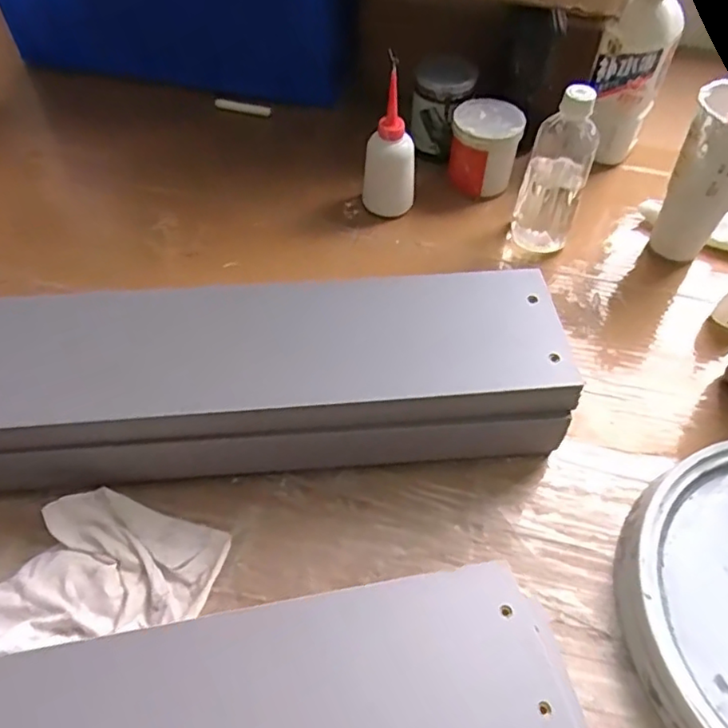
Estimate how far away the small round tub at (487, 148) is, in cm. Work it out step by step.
Opposite edges: (487, 98), (487, 198)
Real span ~ 12.4 cm
Span in the image = 198 - 98 = 100 px
Focal length ~ 600 px
Distance = focal length * real span / span in the image = 600 * 12.4 / 100 = 74.4 cm
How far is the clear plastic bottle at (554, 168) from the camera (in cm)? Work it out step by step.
Opposite edges: (585, 84), (530, 252)
Real span ~ 19.0 cm
Span in the image = sqrt((585 - 530)**2 + (252 - 84)**2) = 177 px
Distance = focal length * real span / span in the image = 600 * 19.0 / 177 = 64.4 cm
